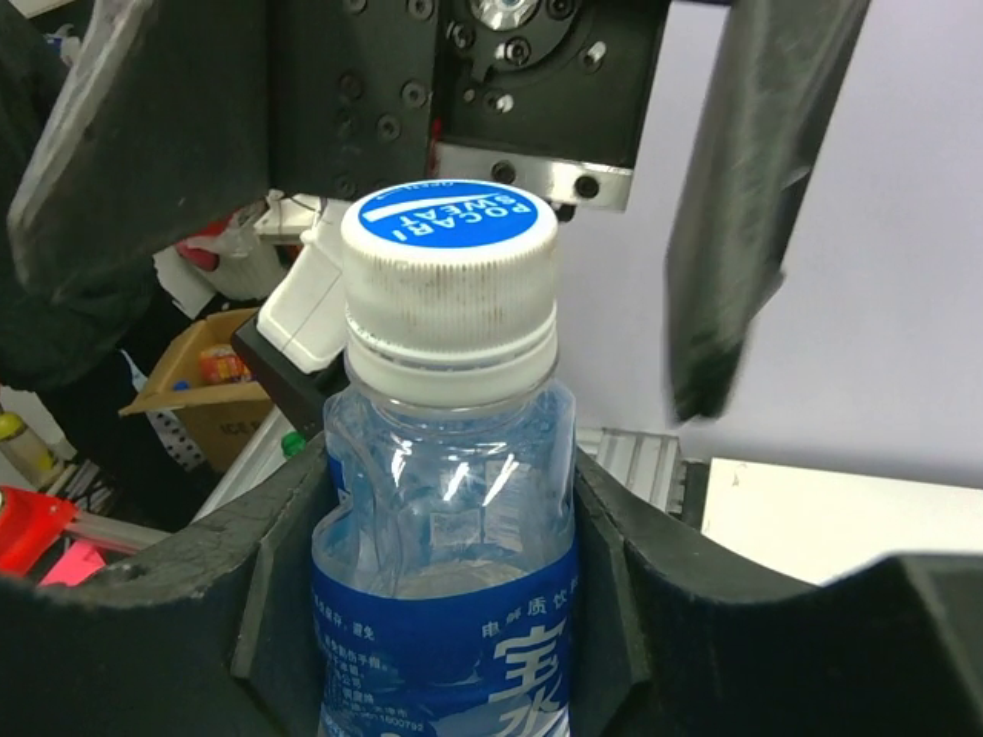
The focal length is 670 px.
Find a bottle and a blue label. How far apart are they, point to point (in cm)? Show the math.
Bottle: at (444, 553), depth ≈ 9.2 cm
Blue label: at (444, 214), depth ≈ 8.9 cm
Difference across the image ≈ 4.6 cm
Depth difference = 9.2 − 8.9 = 0.3 cm
Total distance = √(difference across the image² + depth difference²) = √(4.6² + 0.3²) = 4.6 cm
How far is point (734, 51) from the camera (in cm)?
9.1
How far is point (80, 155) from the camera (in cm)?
10.1
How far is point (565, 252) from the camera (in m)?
0.657
